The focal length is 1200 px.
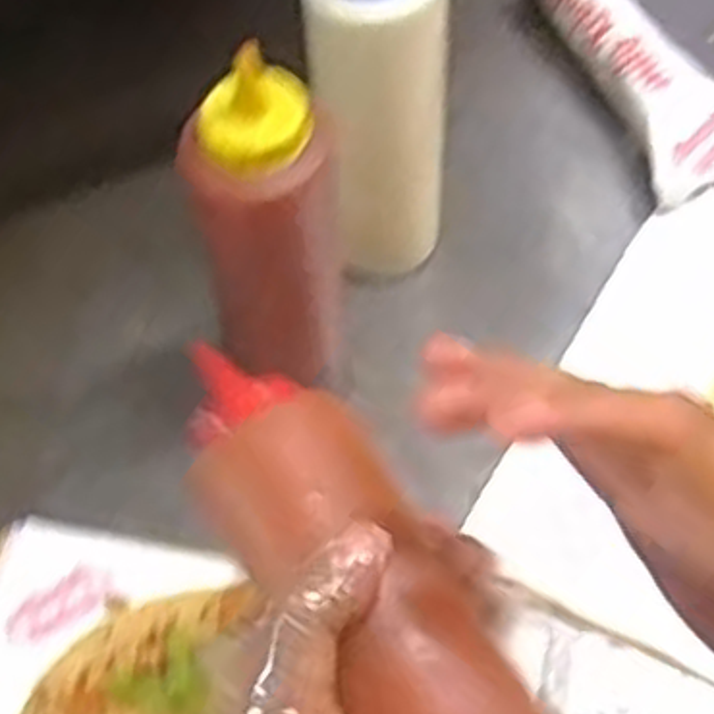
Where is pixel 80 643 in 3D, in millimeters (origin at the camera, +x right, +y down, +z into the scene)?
(-126, 130, 527)

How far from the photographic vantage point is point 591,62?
711mm

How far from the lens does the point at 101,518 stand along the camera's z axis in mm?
569

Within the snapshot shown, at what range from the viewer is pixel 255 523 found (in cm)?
37.9

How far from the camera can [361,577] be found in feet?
1.113

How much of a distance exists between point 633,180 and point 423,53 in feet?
0.620

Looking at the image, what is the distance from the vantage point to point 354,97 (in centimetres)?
55.7

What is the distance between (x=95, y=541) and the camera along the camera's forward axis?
0.559 m

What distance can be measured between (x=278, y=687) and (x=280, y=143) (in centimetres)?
21.4

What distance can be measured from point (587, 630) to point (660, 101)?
0.298 m

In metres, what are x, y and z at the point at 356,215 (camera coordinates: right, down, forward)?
(-0.001, -0.069, 0.610)

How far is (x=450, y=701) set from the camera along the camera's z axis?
1.135ft

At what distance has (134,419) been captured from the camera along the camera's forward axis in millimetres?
597

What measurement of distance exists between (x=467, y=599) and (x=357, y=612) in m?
0.047

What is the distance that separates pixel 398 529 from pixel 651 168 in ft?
1.175

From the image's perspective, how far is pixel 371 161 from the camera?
23.09 inches

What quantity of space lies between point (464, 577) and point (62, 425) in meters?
0.295

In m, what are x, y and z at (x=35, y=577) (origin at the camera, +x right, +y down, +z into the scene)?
(-0.152, 0.104, 0.550)
